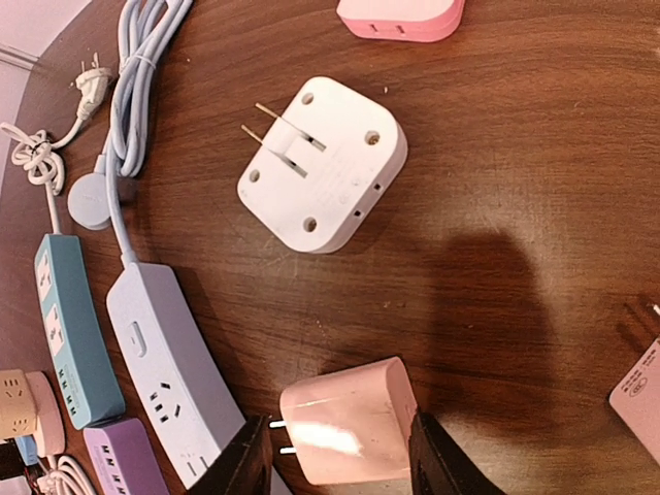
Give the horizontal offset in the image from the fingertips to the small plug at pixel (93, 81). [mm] 211 left
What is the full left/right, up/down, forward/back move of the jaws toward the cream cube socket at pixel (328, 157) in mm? 4 left / 65 up / 70 forward
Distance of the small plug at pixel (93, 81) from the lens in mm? 230
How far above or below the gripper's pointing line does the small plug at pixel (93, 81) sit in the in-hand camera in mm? 124 up
